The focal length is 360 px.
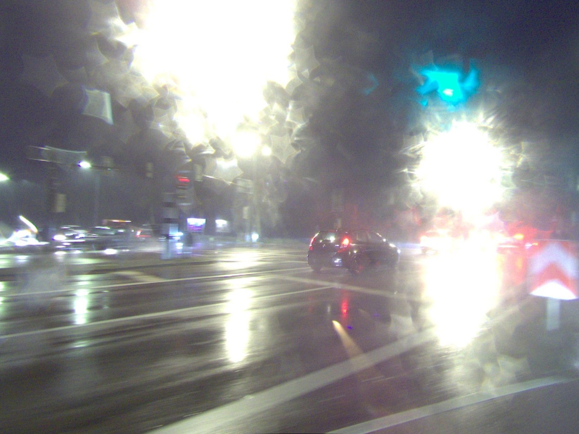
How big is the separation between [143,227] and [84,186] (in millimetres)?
55051

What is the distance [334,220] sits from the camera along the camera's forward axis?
45.4 m

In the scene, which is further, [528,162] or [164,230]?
[164,230]

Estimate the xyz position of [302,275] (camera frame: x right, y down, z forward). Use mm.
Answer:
(385, 1620, 10230)

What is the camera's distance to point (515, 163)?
5119mm

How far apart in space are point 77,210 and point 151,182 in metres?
21.5

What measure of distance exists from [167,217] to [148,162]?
651 inches

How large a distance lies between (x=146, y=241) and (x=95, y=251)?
2760mm

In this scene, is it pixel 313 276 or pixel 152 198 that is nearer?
pixel 313 276

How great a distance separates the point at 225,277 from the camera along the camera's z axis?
9.55 m

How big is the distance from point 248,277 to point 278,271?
158 cm

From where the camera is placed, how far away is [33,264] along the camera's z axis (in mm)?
11288

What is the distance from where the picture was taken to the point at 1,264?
11301 millimetres

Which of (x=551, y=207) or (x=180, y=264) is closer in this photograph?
(x=180, y=264)

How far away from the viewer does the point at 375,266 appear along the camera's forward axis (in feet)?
41.1

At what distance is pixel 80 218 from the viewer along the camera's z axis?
263 ft

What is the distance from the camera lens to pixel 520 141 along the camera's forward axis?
16.0ft

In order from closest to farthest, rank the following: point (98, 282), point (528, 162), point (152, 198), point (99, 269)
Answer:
point (528, 162) < point (98, 282) < point (99, 269) < point (152, 198)

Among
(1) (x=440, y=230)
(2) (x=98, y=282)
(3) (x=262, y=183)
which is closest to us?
(2) (x=98, y=282)

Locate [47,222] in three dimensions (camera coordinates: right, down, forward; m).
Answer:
(-15.08, 0.31, 22.73)

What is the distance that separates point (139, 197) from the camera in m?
54.9

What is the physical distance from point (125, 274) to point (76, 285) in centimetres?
181

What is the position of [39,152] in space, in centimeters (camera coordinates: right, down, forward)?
(-1556, -385, 2275)
